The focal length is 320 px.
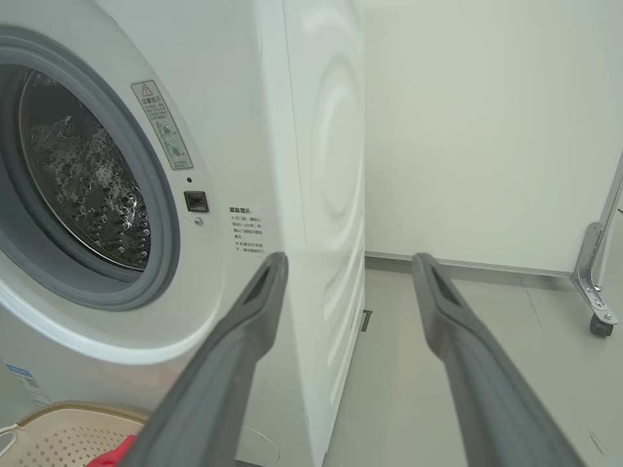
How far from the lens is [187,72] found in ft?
0.870

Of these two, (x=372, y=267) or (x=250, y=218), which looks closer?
(x=250, y=218)

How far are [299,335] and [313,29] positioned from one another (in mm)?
326

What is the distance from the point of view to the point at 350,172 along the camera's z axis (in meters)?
0.570

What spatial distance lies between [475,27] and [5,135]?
2.889 ft

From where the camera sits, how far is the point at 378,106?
32.66 inches

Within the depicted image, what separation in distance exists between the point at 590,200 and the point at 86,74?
1.018 m

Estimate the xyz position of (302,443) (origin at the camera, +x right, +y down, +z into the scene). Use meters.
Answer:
(-0.016, 0.304, 0.437)

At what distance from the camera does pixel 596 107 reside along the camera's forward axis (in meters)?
0.682

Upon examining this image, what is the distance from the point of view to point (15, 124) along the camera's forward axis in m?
0.455

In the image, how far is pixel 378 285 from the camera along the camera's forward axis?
1.005m

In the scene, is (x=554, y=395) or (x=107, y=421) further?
(x=554, y=395)

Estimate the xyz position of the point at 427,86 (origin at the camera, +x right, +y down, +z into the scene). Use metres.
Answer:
(0.281, -0.358, 0.777)

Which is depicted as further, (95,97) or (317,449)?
(317,449)

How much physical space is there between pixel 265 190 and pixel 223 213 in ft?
0.161

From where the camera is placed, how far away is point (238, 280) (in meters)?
0.333

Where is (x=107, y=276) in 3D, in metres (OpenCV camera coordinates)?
(-0.317, 0.067, 0.507)

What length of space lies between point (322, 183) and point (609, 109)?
2.459 feet

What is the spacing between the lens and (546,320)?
0.776 meters

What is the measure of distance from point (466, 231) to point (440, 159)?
22.1 cm

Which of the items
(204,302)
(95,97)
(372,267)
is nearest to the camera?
(95,97)

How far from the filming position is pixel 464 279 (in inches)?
38.98

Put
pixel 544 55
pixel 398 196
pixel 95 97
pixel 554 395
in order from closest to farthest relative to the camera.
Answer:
pixel 95 97 → pixel 554 395 → pixel 544 55 → pixel 398 196
